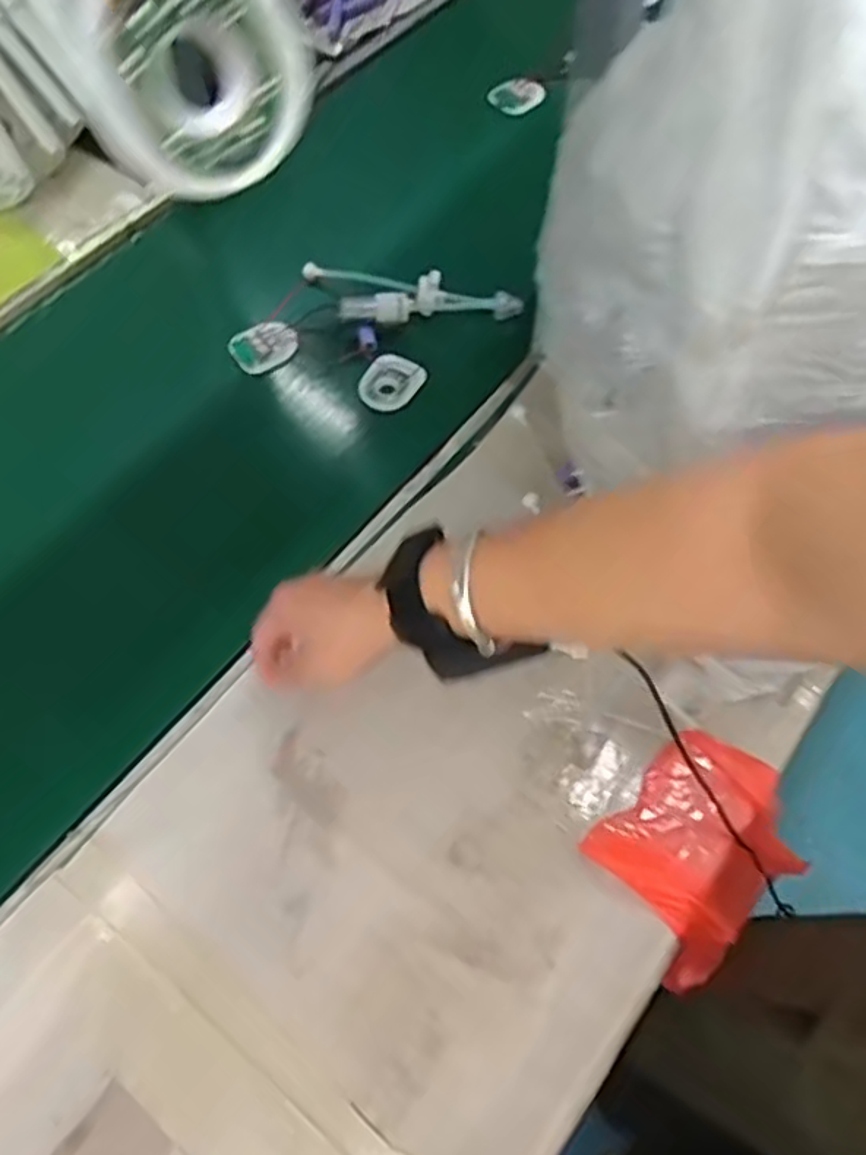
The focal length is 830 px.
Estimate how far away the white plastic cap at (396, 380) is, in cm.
74.9
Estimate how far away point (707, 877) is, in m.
0.538
